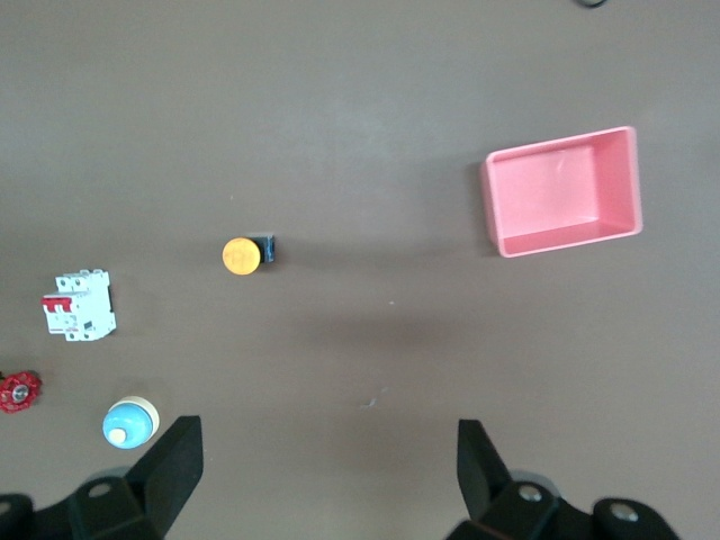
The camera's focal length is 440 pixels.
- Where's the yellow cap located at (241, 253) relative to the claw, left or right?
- Left
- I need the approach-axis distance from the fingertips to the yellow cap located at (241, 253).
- 0.296 meters
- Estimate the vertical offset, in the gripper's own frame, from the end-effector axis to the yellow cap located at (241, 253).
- 0.045 meters up
